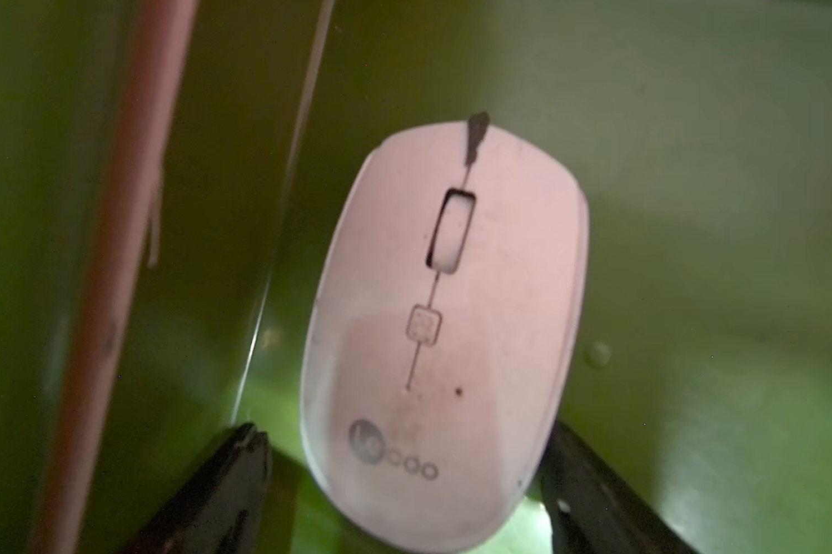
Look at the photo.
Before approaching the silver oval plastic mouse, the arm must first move 0.4 inches right and 1.3 inches up.
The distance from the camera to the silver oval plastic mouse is 3.3 inches.
